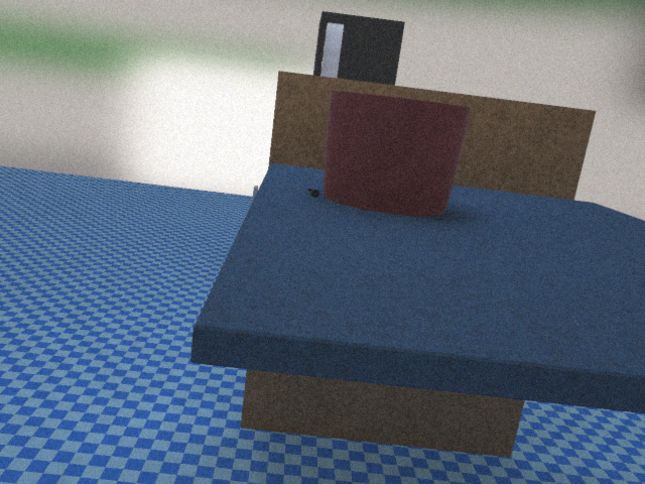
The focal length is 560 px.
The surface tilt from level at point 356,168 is 86°.
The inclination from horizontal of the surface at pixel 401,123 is 89°.
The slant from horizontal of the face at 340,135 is 88°.
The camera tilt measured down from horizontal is 14°.
